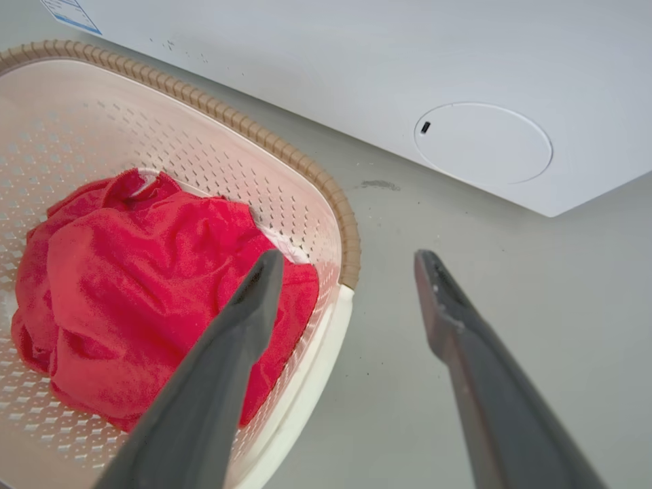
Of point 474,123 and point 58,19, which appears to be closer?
point 474,123

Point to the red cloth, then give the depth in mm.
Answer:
(134,284), 293 mm

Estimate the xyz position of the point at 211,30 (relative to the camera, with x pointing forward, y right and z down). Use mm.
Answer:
(312, -106, -199)

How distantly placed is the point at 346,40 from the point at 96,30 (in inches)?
13.02

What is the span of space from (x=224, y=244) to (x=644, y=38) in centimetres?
34.9

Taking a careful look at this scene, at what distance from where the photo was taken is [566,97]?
21.9cm

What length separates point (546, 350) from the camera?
1.160 ft

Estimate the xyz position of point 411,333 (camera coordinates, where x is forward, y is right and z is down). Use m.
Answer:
(0.357, 0.091, 0.095)

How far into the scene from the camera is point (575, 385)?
344 mm

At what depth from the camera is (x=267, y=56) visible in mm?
313

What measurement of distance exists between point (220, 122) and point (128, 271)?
0.518 ft

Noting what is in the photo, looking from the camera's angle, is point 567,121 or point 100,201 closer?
point 567,121

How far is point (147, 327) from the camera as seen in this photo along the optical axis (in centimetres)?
28.4

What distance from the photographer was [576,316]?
1.195 feet

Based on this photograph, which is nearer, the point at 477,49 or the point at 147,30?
the point at 477,49

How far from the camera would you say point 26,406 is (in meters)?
0.247

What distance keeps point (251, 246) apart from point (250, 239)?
11mm

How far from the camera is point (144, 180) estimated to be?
0.371m
